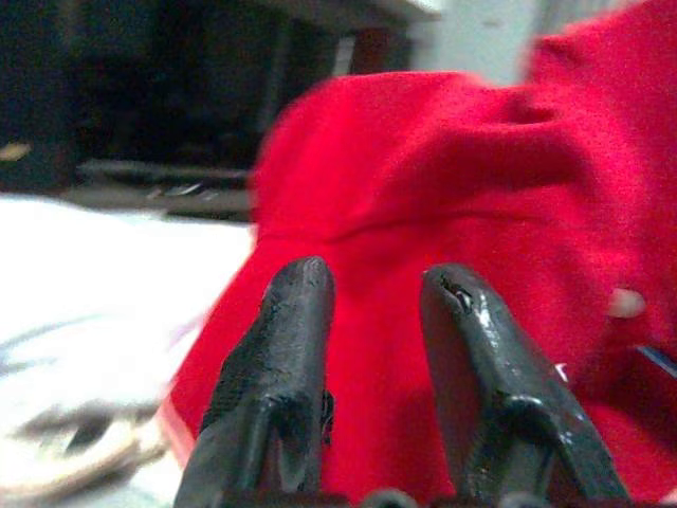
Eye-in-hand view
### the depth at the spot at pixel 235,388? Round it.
6 cm

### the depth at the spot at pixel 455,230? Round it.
13 cm

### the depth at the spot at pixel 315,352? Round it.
7 cm

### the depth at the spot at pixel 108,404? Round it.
20 cm

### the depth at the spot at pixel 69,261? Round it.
23 cm

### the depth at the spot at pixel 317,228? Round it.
17 cm

